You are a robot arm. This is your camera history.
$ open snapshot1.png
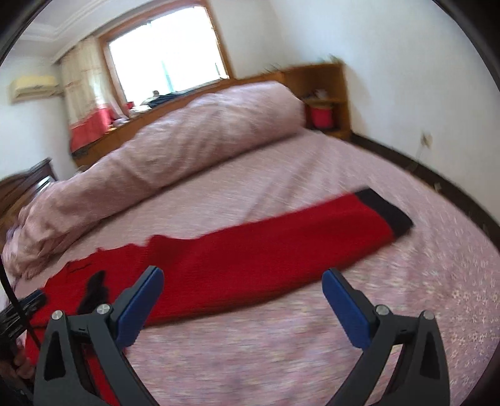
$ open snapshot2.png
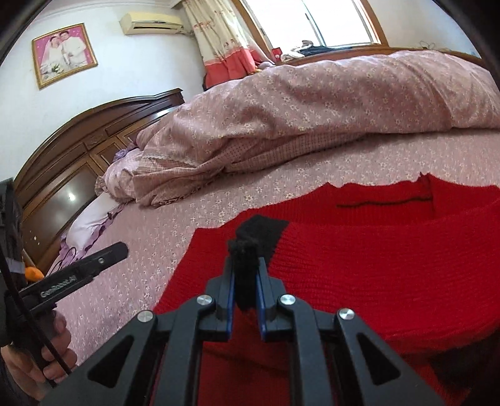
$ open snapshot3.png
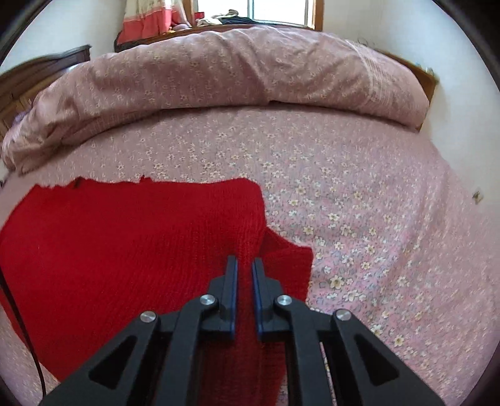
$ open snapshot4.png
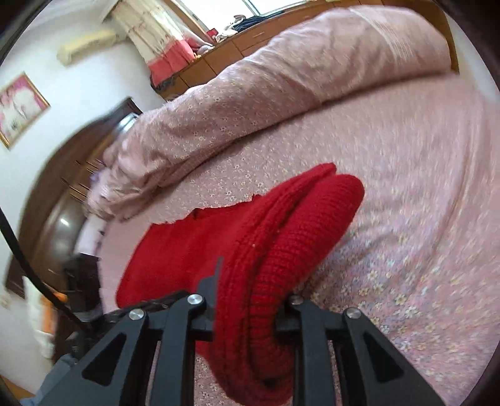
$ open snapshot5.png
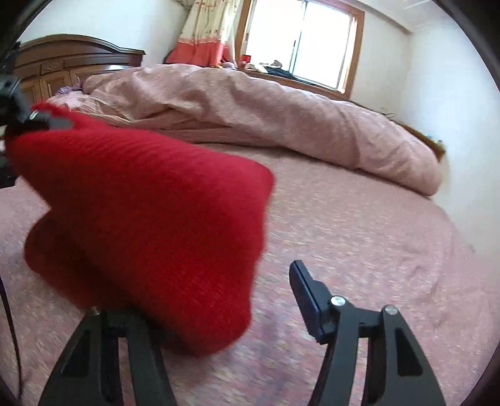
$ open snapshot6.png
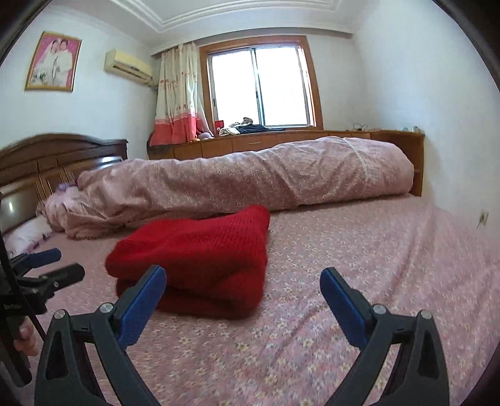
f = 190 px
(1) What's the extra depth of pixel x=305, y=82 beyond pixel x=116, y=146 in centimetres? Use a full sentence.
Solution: The additional distance from the camera to pixel x=305, y=82, beyond pixel x=116, y=146, is 45.1 centimeters.
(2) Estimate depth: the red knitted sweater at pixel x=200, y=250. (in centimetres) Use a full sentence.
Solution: The red knitted sweater at pixel x=200, y=250 lies at roughly 21.8 centimeters from the camera.
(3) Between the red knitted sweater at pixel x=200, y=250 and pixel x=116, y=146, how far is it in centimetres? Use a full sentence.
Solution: A string stretched from pixel x=116, y=146 to the red knitted sweater at pixel x=200, y=250 would measure 209.0 centimeters.
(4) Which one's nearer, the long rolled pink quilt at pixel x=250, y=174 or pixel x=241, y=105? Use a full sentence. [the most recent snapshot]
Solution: Depth-wise, of the long rolled pink quilt at pixel x=250, y=174 and pixel x=241, y=105, the nearer is the long rolled pink quilt at pixel x=250, y=174.
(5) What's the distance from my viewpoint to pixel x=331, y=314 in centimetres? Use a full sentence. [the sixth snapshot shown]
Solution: The depth of pixel x=331, y=314 is 18.3 centimeters.
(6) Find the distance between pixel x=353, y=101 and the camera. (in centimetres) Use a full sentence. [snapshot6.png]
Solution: Along the camera's viewing axis, pixel x=353, y=101 is 196.3 centimeters out.
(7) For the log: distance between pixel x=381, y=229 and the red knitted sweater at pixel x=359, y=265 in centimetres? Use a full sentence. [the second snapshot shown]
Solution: As the crow flies, pixel x=381, y=229 to the red knitted sweater at pixel x=359, y=265 is 4.7 centimeters.
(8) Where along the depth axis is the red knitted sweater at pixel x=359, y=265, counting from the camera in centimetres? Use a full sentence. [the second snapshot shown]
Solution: The distance between the lens and the red knitted sweater at pixel x=359, y=265 is 12.1 centimeters.
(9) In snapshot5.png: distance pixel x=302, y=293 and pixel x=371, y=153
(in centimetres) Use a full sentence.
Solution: In the real scene, pixel x=302, y=293 and pixel x=371, y=153 are separated by 47.0 centimeters, point to point.
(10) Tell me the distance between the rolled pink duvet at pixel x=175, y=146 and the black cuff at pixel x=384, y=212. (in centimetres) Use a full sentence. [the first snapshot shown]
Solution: distance from the rolled pink duvet at pixel x=175, y=146 to the black cuff at pixel x=384, y=212 is roughly 48.5 centimeters
